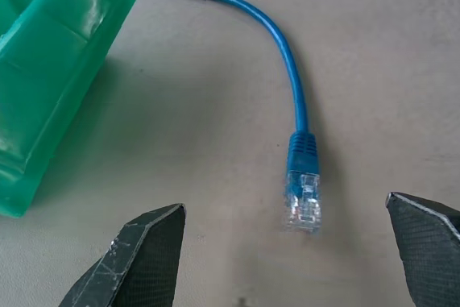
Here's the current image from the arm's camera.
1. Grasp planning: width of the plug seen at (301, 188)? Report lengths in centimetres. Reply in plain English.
In reality, the plug seen at (301, 188) is 1.2cm wide.
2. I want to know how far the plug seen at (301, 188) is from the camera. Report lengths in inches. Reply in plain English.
The plug seen at (301, 188) has a depth from the camera of 4.7in.
